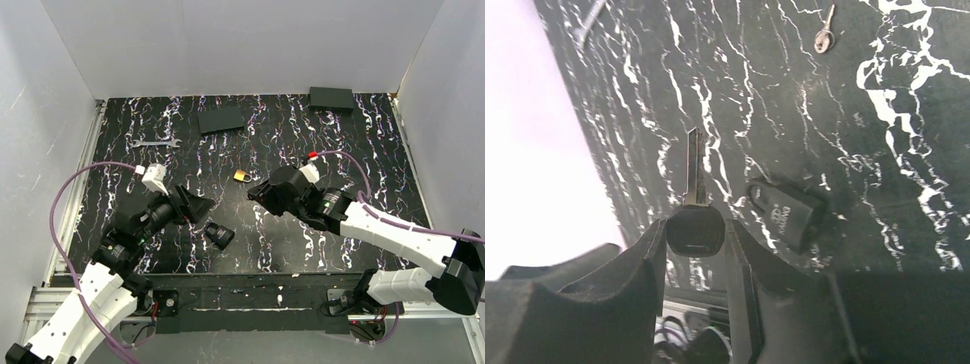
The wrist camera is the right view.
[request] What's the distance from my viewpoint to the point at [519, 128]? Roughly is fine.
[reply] 65 cm
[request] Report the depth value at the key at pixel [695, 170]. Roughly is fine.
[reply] 14 cm
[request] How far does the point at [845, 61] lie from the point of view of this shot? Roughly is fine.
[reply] 26 cm
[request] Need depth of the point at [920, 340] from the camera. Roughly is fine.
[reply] 3 cm
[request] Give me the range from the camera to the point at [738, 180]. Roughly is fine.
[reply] 38 cm
